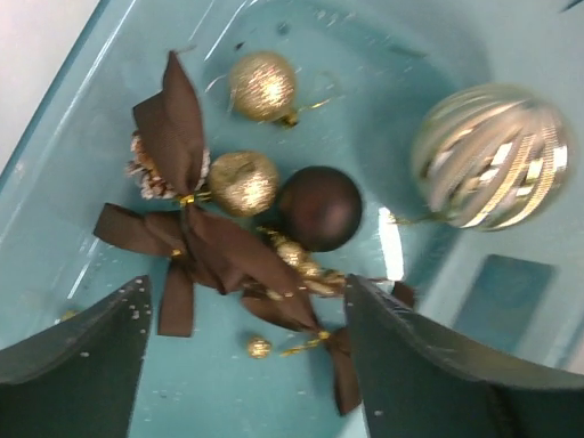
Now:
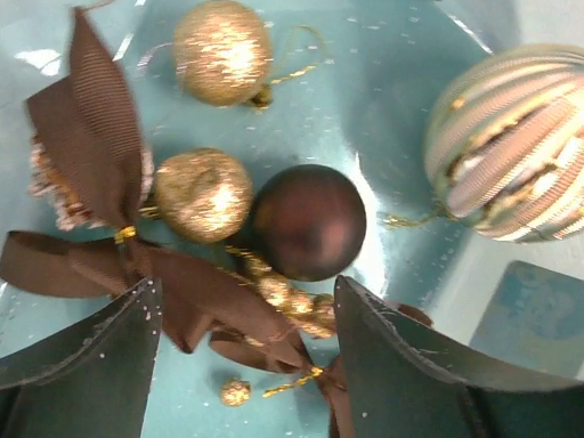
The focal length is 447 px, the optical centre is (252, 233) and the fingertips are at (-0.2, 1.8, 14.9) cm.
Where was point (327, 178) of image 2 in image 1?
[333, 174]
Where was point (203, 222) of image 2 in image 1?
[241, 198]
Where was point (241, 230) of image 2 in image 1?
[269, 209]
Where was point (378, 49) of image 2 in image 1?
[379, 90]
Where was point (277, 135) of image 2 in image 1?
[301, 148]
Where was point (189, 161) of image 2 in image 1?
[235, 157]
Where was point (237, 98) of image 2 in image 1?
[272, 115]
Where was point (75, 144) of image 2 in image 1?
[161, 136]
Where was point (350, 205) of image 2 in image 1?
[350, 194]
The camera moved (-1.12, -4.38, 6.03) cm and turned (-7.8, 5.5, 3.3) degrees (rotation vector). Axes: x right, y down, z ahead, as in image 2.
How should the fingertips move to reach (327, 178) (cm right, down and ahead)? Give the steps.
Same point in image 1: (333, 174)
Lens distortion: small
Corrected for the turn = (333, 174) rotated by (7.8, -5.5, -3.3) degrees = (286, 108)
Parallax in y = 108 - 178 = -70 px
Pixels from centre = 108 - 233 = -125 px
Depth = (focal length × move down - pixels from centre × move ahead) / parallax = (447 × (-4.38) - (-125) × 6.03) / (-70) = (-1957.86 - (-753.75)) / (-70) = -1204.11 / (-70) = 17.2 cm
Right of the camera = (x - centre x) × depth / focal length = (327 - 252) × 17.2 / 447 = 2.9 cm
Down from the camera = (y - centre y) × depth / focal length = (178 - 233) × 17.2 / 447 = -2.1 cm
From the fingertips = (right, down, depth) - fingertips = (2.9, -2.1, 17.2) - (-0.2, 1.8, 14.9) = (3.1, -3.9, 2.3) cm
If I closed now, would that point be between the fingertips? no
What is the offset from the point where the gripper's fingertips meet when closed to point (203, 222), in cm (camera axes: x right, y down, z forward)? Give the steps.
Same point in image 1: (241, 198)
Lens distortion: small
Corrected for the turn = (241, 198) rotated by (7.8, -5.5, -3.3) degrees = (193, 137)
Parallax in y = 137 - 222 = -85 px
Pixels from centre = 137 - 233 = -96 px
Depth = (focal length × move down - pixels from centre × move ahead) / parallax = (447 × (-4.38) - (-96) × 6.03) / (-85) = (-1957.86 - (-578.88)) / (-85) = -1378.98 / (-85) = 16.2 cm
Right of the camera = (x - centre x) × depth / focal length = (203 - 252) × 16.2 / 447 = -1.8 cm
Down from the camera = (y - centre y) × depth / focal length = (222 - 233) × 16.2 / 447 = -0.4 cm
From the fingertips = (right, down, depth) - fingertips = (-1.8, -0.4, 16.2) - (-0.2, 1.8, 14.9) = (-1.6, -2.2, 1.3) cm
If I closed now, would that point be between the fingertips? no
